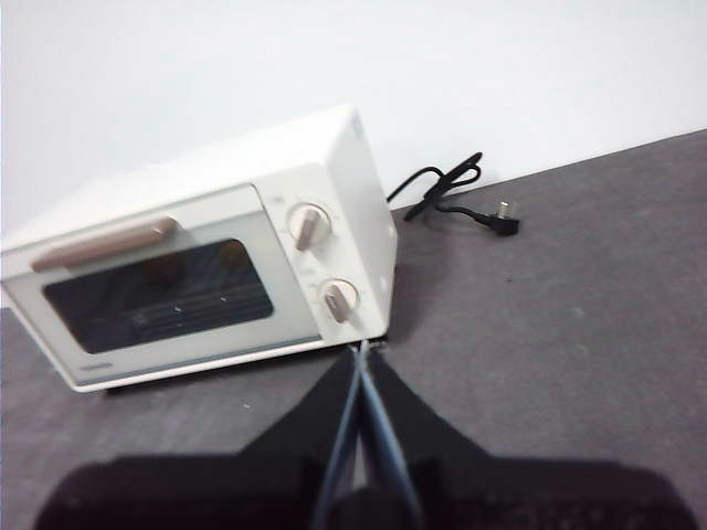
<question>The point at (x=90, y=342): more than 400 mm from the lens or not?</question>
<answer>Yes</answer>
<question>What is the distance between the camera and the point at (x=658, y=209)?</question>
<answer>About 564 mm</answer>
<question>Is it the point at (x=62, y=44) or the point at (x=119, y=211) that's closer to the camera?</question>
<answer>The point at (x=119, y=211)</answer>
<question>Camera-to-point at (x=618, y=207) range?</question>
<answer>About 593 mm</answer>
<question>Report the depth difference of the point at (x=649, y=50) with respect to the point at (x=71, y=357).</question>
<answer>About 126 mm</answer>
